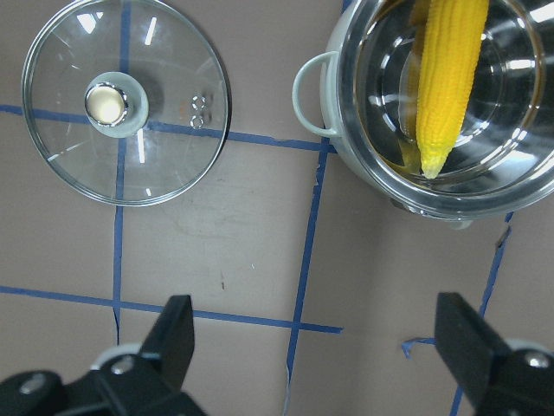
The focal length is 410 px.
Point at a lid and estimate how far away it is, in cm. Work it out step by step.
Location: (164, 147)
Edge pixels: (22, 103), (229, 103)
Apparent span = 229 - 22 = 207 px
Actual span: about 23.3 cm
Distance from the camera = focal length * actual span / apparent span = 410 * 23.3 / 207 = 46.1 cm
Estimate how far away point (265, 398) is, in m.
0.564
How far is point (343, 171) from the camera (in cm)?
48.4
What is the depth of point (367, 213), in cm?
49.7
